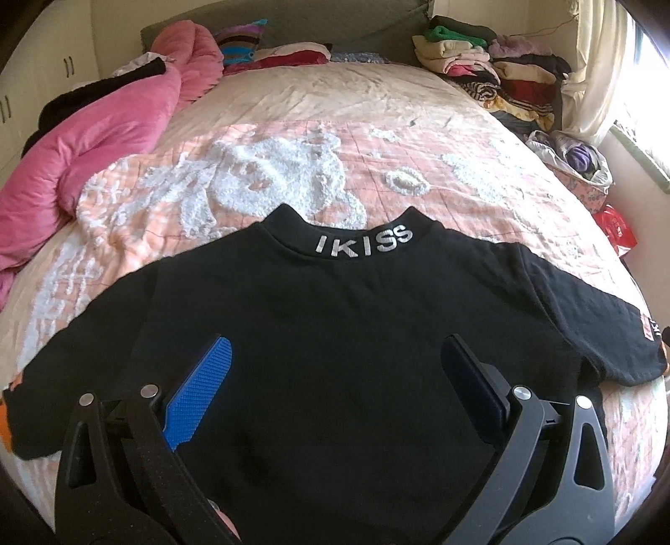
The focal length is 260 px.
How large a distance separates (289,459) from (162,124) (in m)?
0.667

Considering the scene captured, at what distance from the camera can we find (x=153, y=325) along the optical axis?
6.41 inches

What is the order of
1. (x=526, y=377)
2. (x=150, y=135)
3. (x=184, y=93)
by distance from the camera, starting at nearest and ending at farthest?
(x=526, y=377)
(x=150, y=135)
(x=184, y=93)

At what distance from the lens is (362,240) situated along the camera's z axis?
0.226 metres

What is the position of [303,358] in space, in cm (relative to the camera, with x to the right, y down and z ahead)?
(-2.0, 6.0, 16.2)

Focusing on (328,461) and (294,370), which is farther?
(294,370)

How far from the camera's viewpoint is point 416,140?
42.0cm

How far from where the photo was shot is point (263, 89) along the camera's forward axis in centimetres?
72.1

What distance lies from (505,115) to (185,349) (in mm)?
1654

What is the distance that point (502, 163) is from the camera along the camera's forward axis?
39.0 centimetres

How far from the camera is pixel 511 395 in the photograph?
0.062 meters

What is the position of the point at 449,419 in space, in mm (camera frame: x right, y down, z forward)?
(75, 99, 135)

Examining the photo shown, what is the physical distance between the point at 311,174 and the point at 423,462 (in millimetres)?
324

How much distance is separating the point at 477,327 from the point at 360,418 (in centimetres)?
11.3

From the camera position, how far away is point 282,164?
0.335 m

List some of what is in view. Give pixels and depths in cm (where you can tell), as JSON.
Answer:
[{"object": "grey-green headboard", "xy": [368, 33]}, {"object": "peach quilt", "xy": [419, 168], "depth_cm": 34.3}, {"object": "curtained window", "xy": [594, 84]}, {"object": "bunched pink duvet", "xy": [105, 138]}, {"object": "bed", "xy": [377, 109], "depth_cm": 54.5}]

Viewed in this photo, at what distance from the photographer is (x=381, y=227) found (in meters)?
0.232

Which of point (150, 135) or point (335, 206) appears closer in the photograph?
point (335, 206)
